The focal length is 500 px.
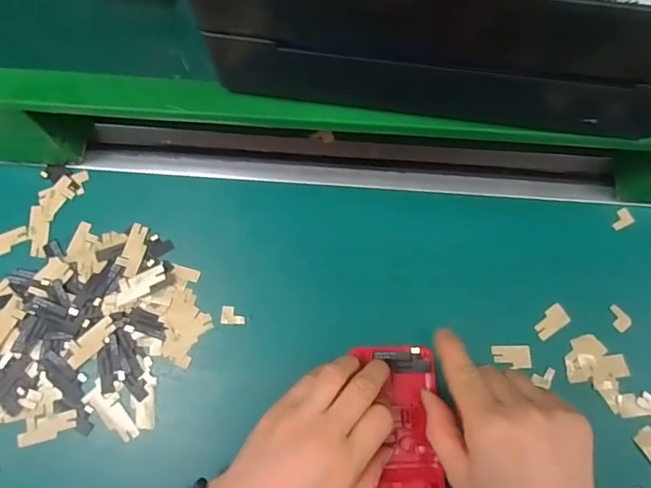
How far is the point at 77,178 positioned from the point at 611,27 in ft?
1.345

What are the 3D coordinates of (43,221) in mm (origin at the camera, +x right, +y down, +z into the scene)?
(-216, -18, 389)

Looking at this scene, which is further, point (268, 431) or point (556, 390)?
point (556, 390)

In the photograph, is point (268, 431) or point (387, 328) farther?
point (387, 328)

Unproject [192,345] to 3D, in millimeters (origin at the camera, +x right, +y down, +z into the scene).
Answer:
(-96, 73, 370)

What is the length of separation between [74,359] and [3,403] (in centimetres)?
5.3

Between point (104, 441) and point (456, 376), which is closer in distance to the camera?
point (456, 376)

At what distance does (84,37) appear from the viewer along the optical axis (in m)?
0.351

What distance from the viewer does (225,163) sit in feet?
1.338

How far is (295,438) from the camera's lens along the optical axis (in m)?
0.304

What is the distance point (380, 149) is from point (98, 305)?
24.6cm

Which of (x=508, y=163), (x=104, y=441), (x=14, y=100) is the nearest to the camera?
(x=14, y=100)

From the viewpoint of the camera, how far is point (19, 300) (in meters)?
0.372

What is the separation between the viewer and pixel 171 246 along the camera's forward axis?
15.38 inches

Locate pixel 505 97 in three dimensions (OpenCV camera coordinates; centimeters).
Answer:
(15.8, -12.9, 43.3)

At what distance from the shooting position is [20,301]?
0.372 meters

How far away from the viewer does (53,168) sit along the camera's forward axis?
0.400m

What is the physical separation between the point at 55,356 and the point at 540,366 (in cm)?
34.6

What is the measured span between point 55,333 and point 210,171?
0.532 feet

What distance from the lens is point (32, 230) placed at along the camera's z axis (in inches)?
15.26

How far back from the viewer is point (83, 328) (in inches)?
14.49

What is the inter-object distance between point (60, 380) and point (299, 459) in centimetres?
18.6

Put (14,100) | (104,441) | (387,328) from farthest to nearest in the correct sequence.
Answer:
(387,328), (104,441), (14,100)
